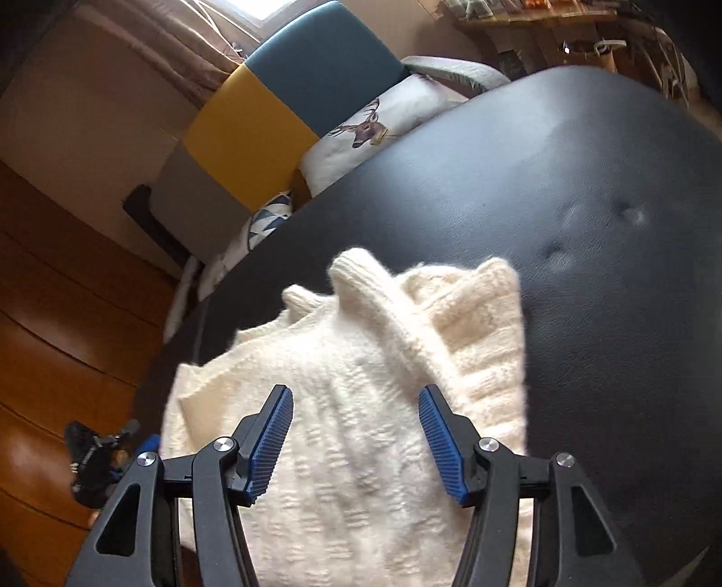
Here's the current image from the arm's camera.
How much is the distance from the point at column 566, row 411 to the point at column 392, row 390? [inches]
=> around 4.2 in
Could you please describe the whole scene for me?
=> A two-fingered gripper is positioned over a folded, cream-coloured knitted garment resting on a black, leather-like surface. Behind it is a seat with a colour-blocked back and patterned pillows, with a curtain and a bright window above. The view is tilted, with a wooden-looking surface on the left and a cluttered shelf or table at the top right.
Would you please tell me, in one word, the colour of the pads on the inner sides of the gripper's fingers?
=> Blue
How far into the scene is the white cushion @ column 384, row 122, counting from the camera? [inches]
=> around 22.7 in
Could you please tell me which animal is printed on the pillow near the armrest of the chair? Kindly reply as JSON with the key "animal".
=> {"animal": "deer"}
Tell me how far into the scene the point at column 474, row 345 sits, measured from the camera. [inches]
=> around 5.8 in
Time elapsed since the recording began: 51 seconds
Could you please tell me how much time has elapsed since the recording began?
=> 51 seconds have elapsed since the recording began.
